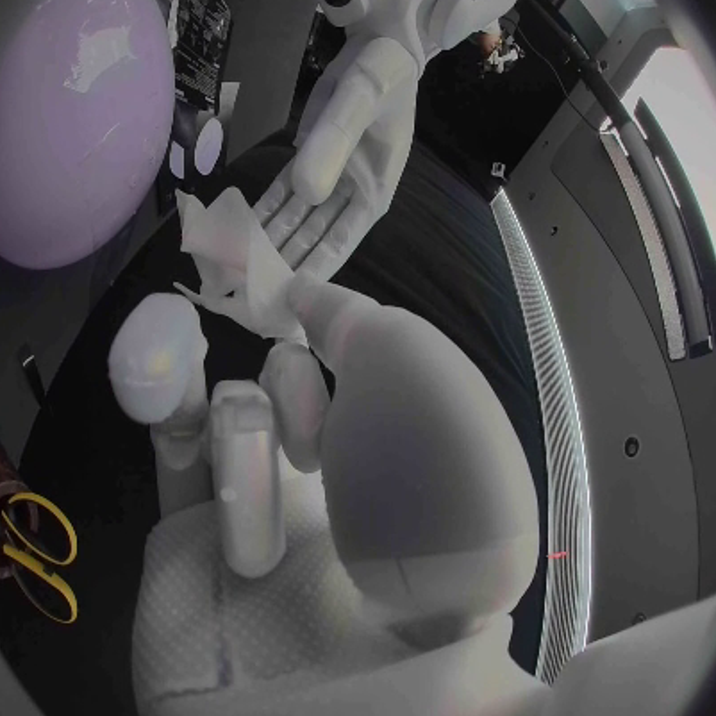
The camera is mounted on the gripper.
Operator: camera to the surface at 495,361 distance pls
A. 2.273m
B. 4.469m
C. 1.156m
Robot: C.
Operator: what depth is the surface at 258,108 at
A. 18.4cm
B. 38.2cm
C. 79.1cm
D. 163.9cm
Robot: B.
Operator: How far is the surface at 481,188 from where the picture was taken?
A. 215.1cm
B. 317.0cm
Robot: A.
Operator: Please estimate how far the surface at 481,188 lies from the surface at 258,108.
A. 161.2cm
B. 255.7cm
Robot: B.
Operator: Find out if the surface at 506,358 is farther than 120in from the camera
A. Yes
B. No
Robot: B.
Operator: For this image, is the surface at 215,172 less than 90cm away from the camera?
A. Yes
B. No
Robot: A.
